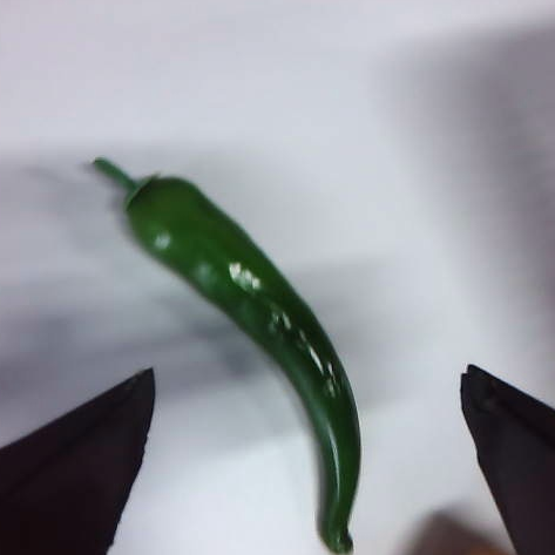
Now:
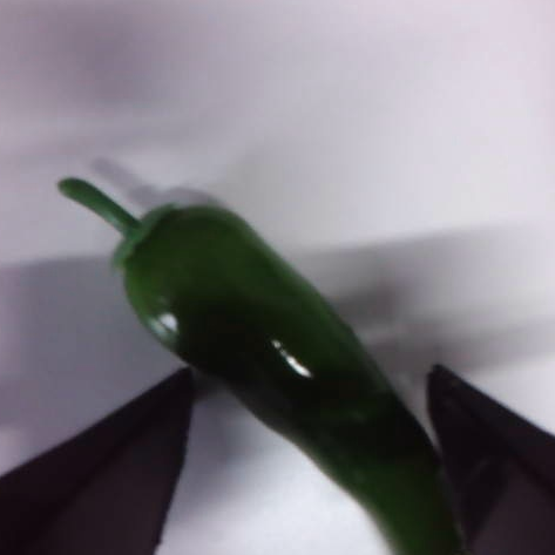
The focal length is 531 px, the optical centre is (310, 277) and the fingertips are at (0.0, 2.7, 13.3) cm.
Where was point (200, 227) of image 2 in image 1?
[174, 186]
